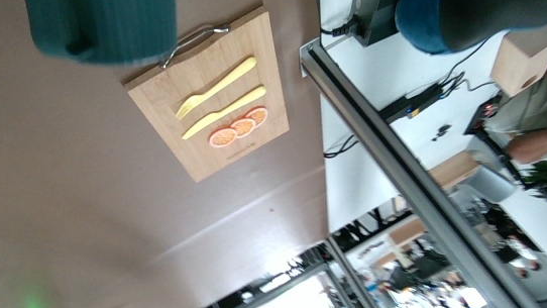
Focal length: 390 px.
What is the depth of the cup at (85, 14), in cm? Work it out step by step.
Physical size ≈ 8.8 cm
Endpoints: (27, 14), (176, 14)
Size in the image = 176 - 27 = 149 px
Depth = focal length * physical size / size in the image = 390 * 8.8 / 149 = 23.0 cm
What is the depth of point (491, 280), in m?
0.508
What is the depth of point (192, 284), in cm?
146.9
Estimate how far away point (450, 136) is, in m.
1.478
